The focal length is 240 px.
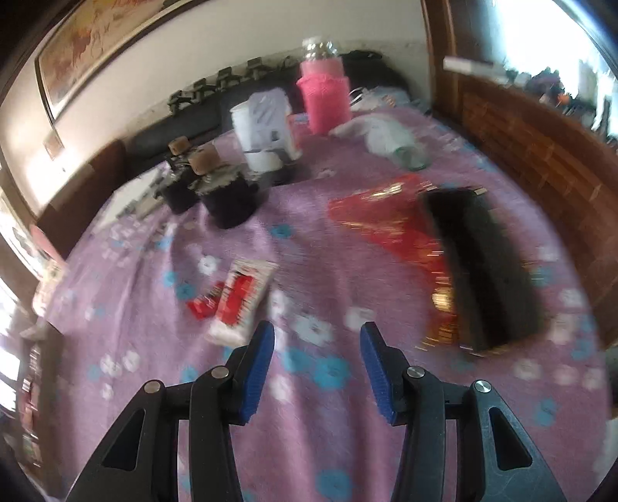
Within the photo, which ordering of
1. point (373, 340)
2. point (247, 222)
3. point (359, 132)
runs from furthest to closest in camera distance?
1. point (359, 132)
2. point (247, 222)
3. point (373, 340)

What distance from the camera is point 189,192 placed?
309 millimetres

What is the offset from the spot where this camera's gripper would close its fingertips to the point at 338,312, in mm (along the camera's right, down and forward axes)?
(16, -3, 40)

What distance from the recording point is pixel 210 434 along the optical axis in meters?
0.047

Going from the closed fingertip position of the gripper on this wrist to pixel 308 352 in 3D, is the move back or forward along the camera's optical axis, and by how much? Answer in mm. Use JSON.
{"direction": "forward", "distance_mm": 21}

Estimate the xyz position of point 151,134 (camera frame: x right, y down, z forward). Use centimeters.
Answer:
(-107.9, -86.1, 111.3)

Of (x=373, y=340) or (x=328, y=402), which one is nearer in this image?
(x=373, y=340)

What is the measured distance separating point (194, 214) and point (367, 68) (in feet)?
4.360

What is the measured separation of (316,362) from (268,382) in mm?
37

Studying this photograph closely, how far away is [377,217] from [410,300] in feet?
0.230

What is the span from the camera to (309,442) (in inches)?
4.49

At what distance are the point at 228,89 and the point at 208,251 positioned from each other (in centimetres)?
133.9

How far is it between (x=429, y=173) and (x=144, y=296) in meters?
0.359

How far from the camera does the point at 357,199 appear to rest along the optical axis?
0.194m

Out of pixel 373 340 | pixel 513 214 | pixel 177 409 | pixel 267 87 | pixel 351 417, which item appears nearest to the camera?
pixel 177 409

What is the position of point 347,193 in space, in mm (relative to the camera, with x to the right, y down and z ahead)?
(34, -77, 245)

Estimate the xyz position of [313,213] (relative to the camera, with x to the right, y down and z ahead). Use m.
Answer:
(-0.002, -0.052, 0.235)

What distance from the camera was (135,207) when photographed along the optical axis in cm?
39.1

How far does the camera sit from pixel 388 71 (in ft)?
3.220

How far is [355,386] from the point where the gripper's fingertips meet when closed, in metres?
0.046

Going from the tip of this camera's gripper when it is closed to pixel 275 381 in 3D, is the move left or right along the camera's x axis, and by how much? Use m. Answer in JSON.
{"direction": "left", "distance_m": 0.027}

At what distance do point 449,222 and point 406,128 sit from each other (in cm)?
24.6

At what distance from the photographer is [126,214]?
39.6 cm

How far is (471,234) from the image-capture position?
0.167 meters

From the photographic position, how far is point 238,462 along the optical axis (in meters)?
0.110

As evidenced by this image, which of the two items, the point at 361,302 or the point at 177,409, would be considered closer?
the point at 177,409

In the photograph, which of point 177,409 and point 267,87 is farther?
point 267,87
